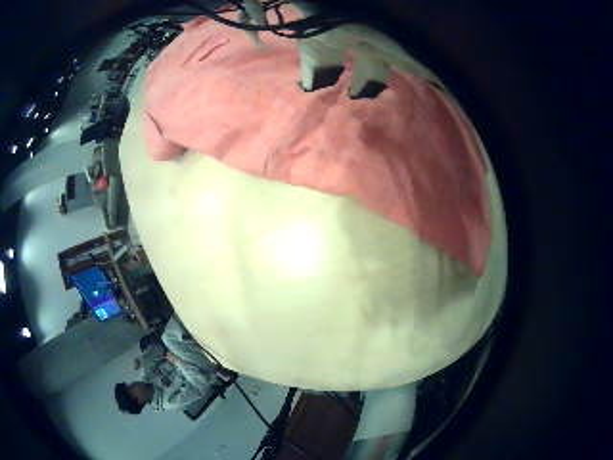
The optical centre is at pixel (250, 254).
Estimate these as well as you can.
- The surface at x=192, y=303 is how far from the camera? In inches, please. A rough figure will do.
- 10 in
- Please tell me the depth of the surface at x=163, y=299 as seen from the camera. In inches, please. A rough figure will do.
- 51 in
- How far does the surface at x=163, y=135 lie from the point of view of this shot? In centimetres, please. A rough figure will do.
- 10 cm
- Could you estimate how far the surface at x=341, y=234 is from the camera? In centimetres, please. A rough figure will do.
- 9 cm
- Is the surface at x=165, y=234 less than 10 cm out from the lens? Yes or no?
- No
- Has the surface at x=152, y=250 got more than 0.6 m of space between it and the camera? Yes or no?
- No
